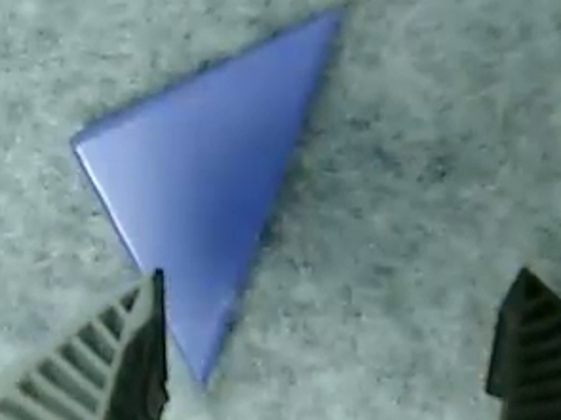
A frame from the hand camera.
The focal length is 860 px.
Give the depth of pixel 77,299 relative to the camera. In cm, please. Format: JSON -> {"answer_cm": 15.2}
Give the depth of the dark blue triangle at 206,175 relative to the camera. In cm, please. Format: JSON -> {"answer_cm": 14.1}
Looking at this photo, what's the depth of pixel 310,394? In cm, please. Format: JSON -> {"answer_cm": 15.8}
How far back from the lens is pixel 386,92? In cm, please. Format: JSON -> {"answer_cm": 14.7}
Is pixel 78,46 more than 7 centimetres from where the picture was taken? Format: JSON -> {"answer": true}
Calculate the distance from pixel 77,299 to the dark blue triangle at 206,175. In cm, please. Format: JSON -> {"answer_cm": 3.4}
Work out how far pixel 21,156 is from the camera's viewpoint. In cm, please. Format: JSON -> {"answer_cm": 14.6}
